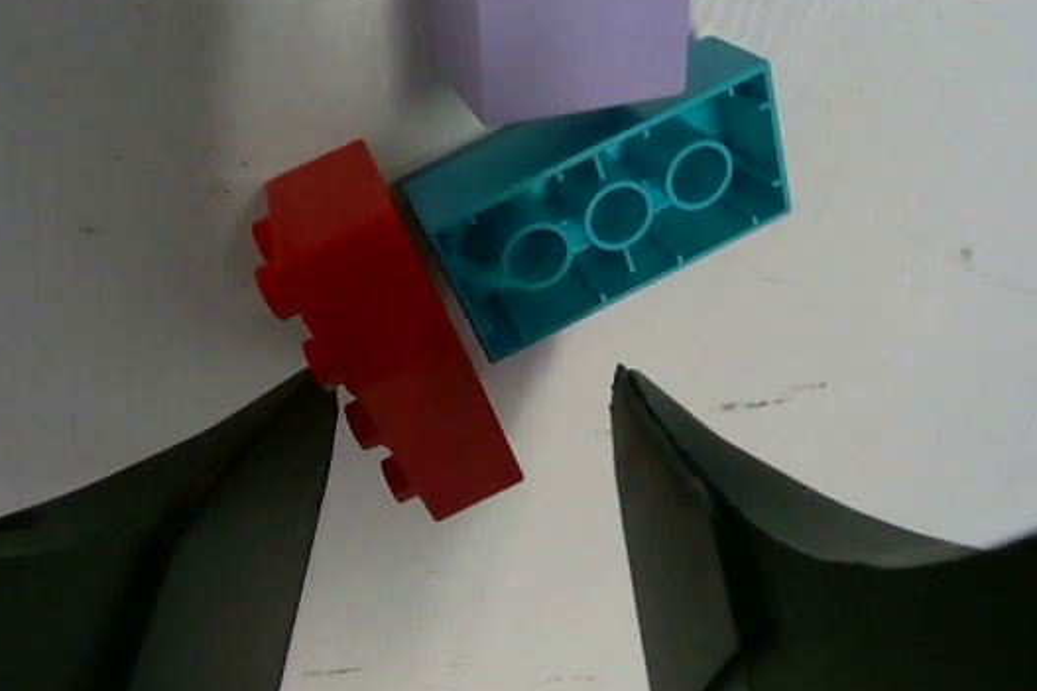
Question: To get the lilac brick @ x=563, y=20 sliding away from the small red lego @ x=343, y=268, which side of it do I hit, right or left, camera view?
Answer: left

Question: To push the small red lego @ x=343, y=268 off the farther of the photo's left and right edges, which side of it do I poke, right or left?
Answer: left

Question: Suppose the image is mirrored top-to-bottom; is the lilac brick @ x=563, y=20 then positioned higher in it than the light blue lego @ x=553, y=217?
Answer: no

